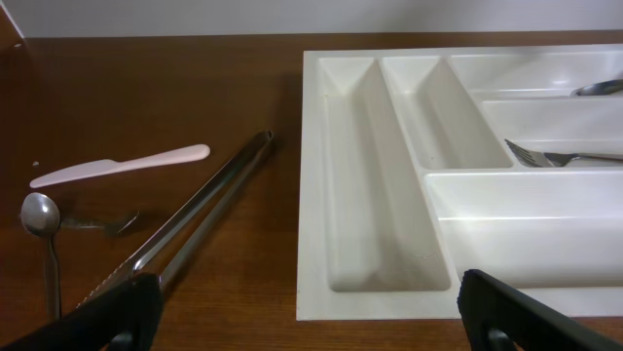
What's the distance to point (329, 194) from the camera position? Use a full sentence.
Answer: The camera sees point (329, 194) at a depth of 0.299 m.
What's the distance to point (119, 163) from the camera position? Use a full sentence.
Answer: The camera sees point (119, 163) at a depth of 0.334 m.
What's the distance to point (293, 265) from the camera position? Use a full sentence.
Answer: The camera sees point (293, 265) at a depth of 0.248 m.
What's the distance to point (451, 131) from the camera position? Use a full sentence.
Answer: The camera sees point (451, 131) at a depth of 0.347 m.
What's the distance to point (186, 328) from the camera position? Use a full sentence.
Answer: The camera sees point (186, 328) at a depth of 0.216 m.
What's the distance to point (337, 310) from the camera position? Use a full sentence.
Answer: The camera sees point (337, 310) at a depth of 0.178 m.
